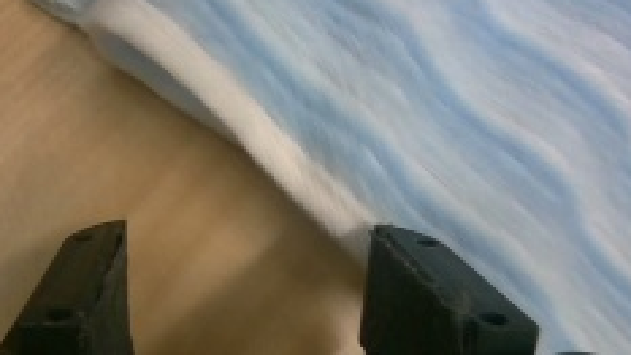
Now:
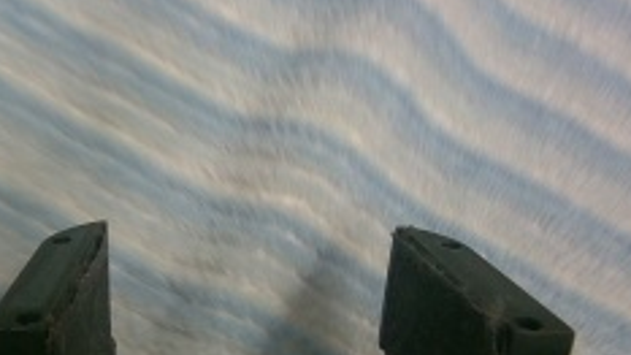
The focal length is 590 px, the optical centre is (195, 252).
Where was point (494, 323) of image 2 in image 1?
on the gripper
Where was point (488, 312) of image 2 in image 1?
on the gripper
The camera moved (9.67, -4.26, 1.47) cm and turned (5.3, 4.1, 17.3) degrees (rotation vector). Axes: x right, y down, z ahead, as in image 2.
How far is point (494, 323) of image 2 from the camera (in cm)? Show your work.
Match in image 1: it moves with the camera, so can't triangulate
Estimated depth: about 7.3 cm
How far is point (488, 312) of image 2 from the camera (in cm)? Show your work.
Match in image 1: it moves with the camera, so can't triangulate
Estimated depth: about 7.4 cm
